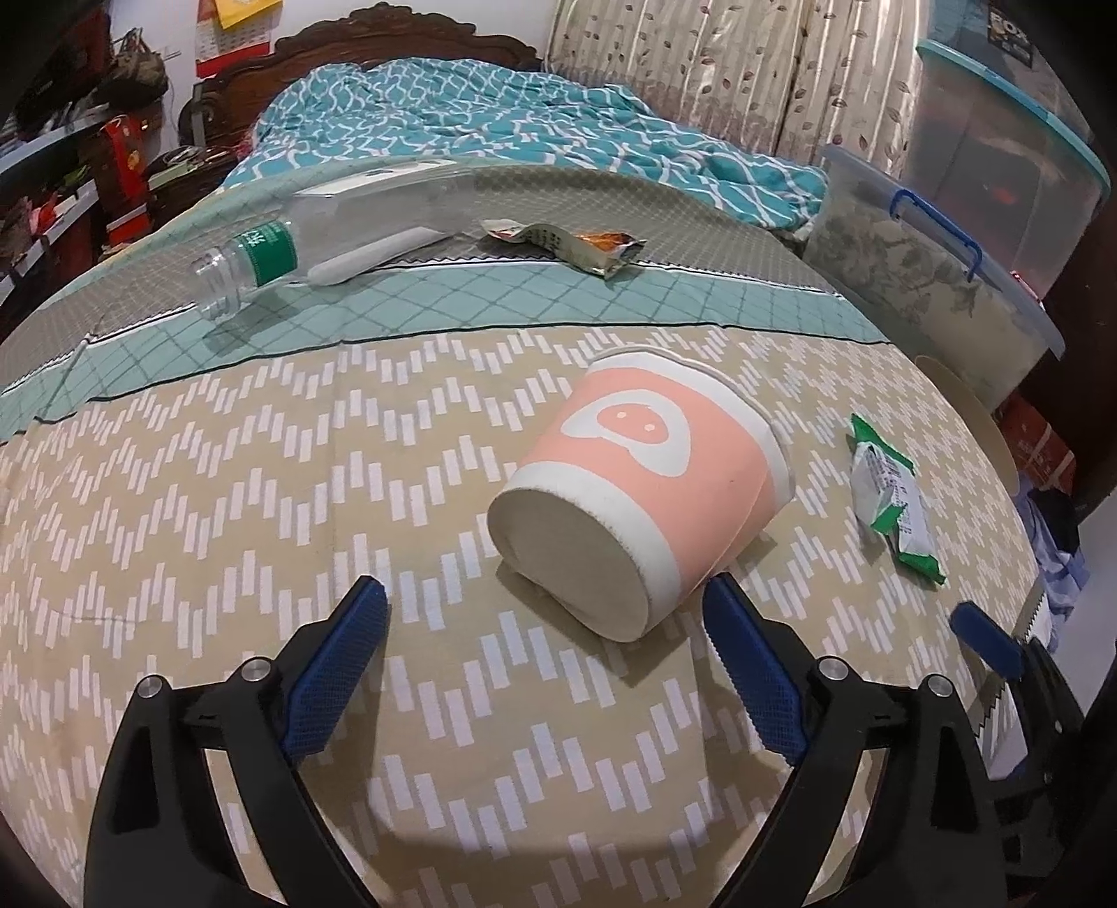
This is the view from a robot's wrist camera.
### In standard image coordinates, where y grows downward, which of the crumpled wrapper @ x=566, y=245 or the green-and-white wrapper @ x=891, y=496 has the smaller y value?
The crumpled wrapper

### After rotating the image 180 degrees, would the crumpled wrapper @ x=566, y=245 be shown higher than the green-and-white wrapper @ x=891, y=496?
No

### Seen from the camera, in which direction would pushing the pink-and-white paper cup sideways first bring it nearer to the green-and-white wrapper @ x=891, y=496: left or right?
Right

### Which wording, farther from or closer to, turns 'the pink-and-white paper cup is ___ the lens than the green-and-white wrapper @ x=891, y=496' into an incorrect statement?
Farther from

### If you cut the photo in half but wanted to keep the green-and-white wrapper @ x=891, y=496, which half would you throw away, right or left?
Left

